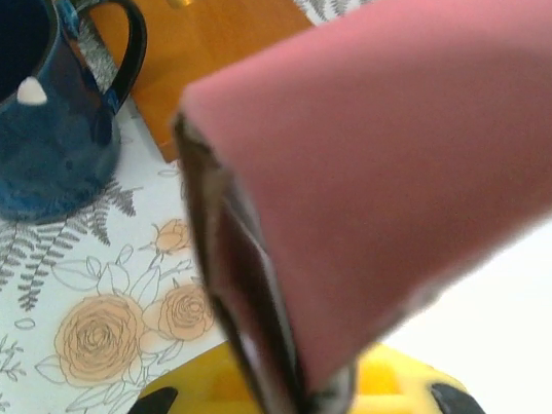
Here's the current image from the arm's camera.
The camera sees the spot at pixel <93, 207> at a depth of 21.9 centimeters.
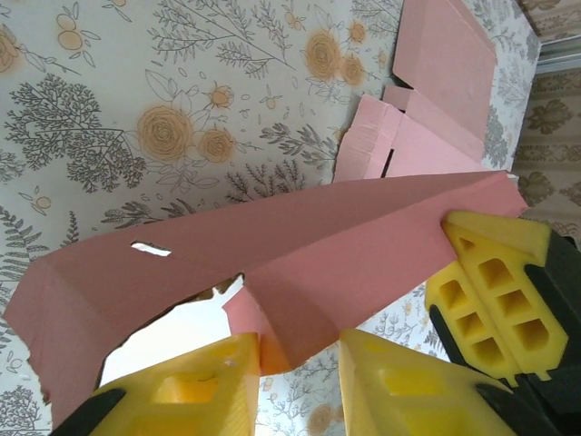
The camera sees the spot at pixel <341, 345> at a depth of 8.7 centimeters.
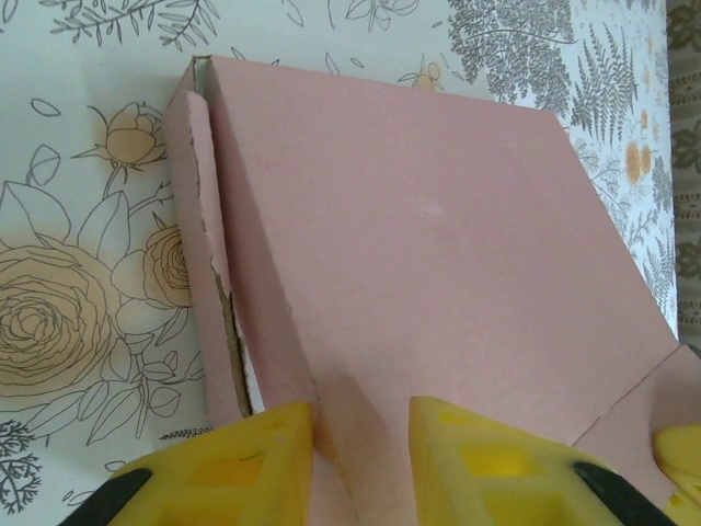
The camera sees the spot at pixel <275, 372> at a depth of 10.7 centimeters.
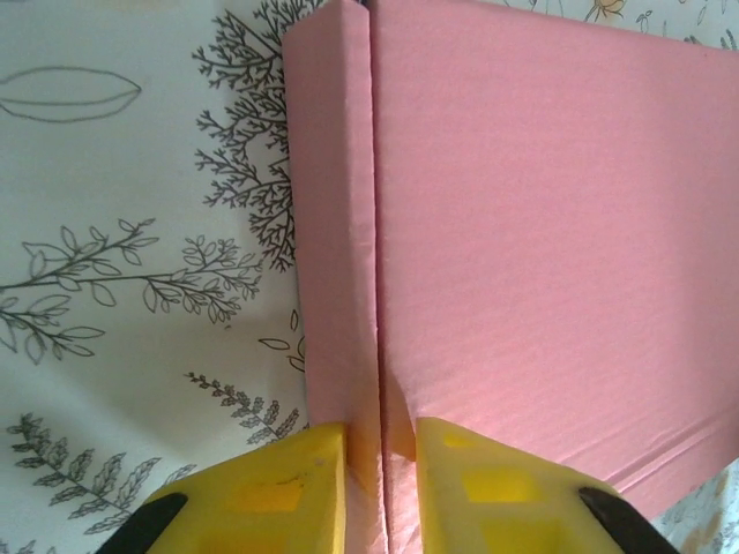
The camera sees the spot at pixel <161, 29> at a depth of 7.8 centimeters.
